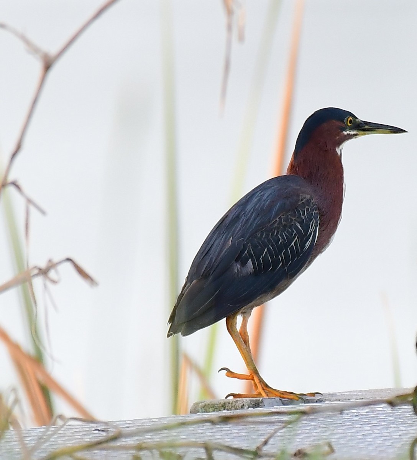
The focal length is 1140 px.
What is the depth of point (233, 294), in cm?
123.8
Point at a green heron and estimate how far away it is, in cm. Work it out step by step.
Position in the image: (271, 238)
Opposite edges: (186, 335), (351, 114)
Size in the image = sqrt((351 - 186)^2 + (335 - 114)^2) = 276 px
Actual size ≈ 31.0 cm
Depth = focal length * actual size / size in the image = 1140 * 31.0 / 276 = 128.0 cm
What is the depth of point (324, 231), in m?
1.337
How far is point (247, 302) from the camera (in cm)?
124.1
